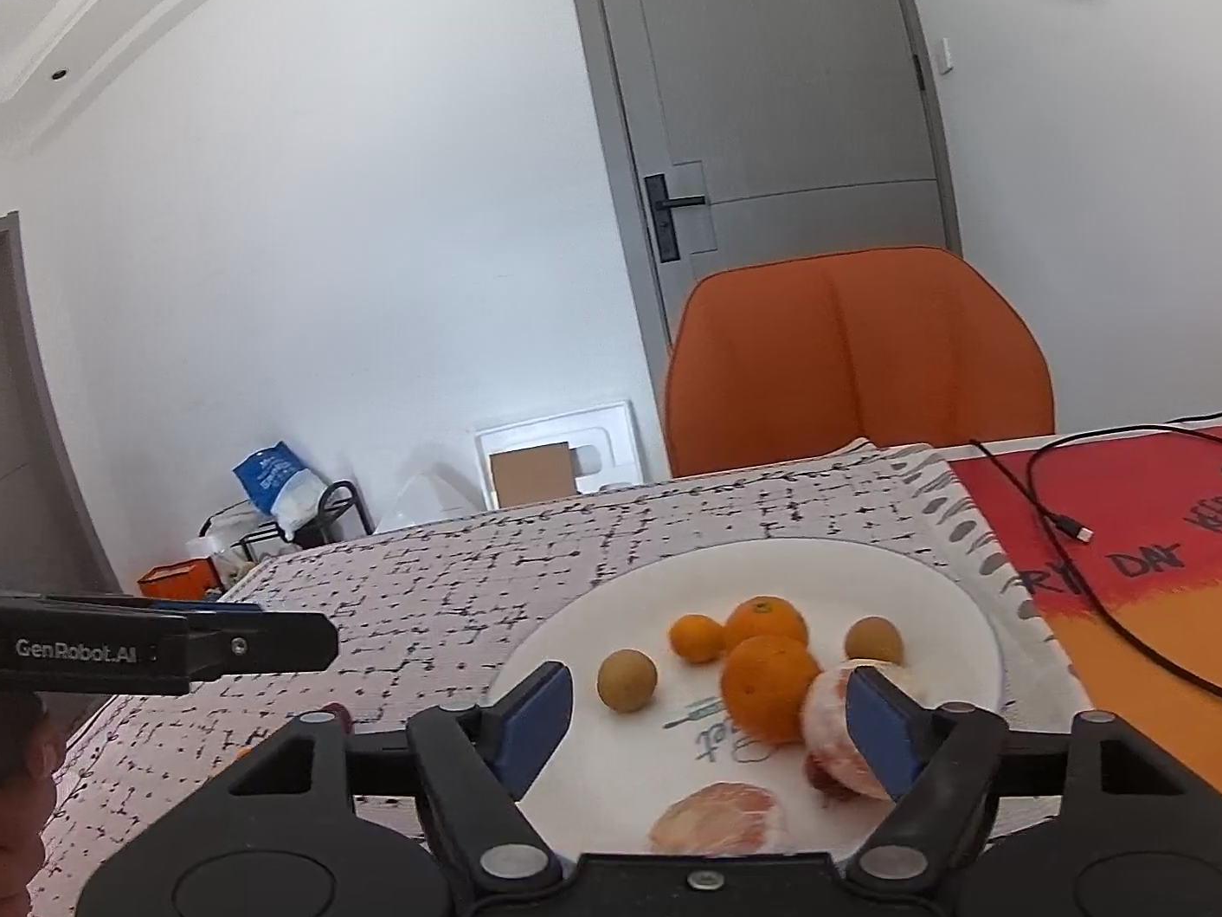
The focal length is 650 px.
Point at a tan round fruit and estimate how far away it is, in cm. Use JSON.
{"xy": [627, 677], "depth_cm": 27.8}
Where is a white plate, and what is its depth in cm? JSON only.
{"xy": [617, 771], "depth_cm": 24.6}
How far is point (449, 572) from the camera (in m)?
0.454
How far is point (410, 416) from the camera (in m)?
1.774
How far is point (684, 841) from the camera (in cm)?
17.7
